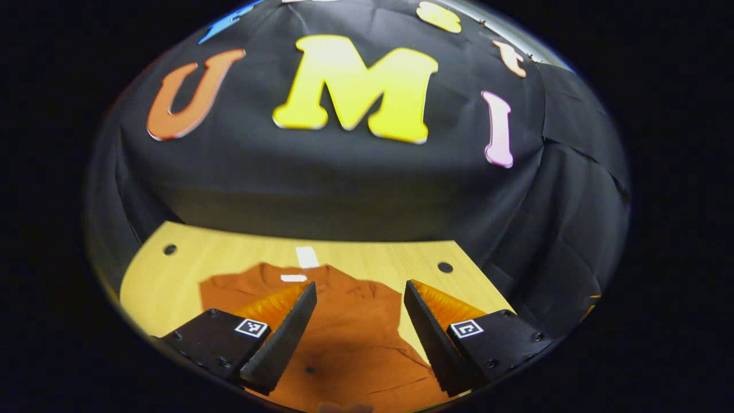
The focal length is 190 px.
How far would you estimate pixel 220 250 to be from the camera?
0.422 m

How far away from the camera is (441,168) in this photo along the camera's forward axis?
0.453 meters

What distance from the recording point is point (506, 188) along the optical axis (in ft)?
1.845

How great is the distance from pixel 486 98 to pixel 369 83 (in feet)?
1.180

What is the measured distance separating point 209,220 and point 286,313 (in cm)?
51.4

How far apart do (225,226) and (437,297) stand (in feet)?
1.827

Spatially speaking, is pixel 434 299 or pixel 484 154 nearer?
pixel 434 299

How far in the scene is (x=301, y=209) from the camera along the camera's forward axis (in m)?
0.443

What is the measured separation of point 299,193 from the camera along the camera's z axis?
414 mm

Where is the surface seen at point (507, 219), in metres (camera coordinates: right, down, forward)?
(0.666, 0.053, 0.677)

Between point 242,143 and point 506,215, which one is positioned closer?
point 242,143

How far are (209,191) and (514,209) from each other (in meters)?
1.130

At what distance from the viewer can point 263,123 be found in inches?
11.57

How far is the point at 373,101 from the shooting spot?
0.323 m

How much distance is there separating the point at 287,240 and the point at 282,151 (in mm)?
295

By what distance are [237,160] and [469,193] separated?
65.6 cm

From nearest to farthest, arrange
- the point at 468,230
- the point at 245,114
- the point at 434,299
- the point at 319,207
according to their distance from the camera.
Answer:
the point at 434,299 → the point at 245,114 → the point at 319,207 → the point at 468,230

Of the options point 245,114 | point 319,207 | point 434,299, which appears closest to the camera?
point 434,299

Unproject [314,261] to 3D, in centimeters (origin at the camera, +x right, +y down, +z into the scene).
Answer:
(-14.7, 16.6, 48.6)

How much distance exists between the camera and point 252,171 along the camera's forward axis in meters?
0.349

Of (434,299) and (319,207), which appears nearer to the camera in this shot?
(434,299)

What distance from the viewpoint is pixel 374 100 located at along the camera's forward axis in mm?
322

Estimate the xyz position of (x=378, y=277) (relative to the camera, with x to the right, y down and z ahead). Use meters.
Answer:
(0.035, 0.221, 0.493)
